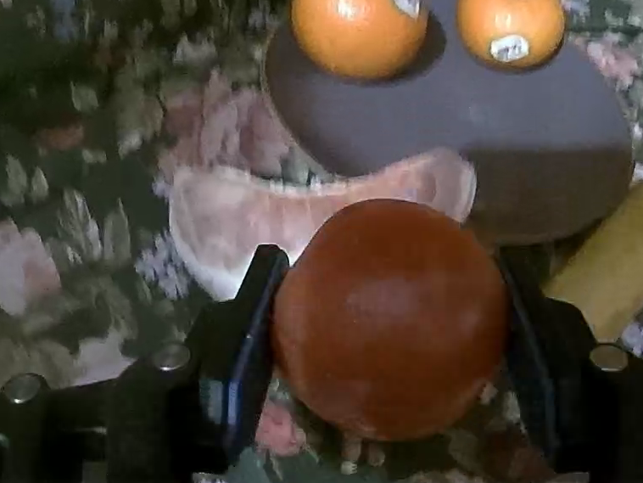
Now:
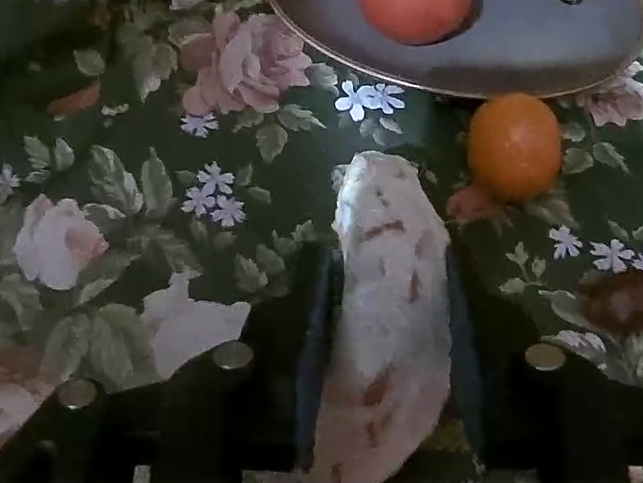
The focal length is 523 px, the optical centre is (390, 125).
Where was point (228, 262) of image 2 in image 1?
[162, 330]
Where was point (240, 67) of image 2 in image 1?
[220, 140]
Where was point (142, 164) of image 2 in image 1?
[107, 214]
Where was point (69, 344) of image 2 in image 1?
[7, 365]
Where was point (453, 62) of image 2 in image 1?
hidden
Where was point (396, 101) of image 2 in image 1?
hidden
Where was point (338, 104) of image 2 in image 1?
hidden
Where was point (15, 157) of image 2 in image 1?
out of view
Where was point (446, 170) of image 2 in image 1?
hidden
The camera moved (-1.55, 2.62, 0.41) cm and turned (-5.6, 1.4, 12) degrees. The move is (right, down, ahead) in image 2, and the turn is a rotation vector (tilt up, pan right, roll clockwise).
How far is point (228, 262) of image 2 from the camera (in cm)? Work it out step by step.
Same point in image 1: (162, 330)
Lens distortion: too large to triangulate
Estimated depth ≈ 15.6 cm
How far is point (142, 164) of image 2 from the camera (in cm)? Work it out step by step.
Same point in image 1: (107, 214)
Lens distortion: too large to triangulate
Estimated depth ≈ 17.9 cm
